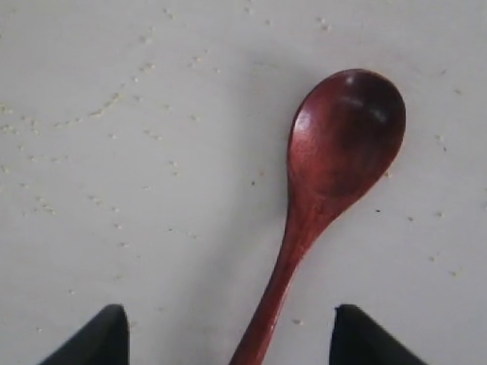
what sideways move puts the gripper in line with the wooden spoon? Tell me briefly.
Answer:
For the wooden spoon: 1.8 inches right.
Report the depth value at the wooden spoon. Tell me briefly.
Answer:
7.4 inches or so.
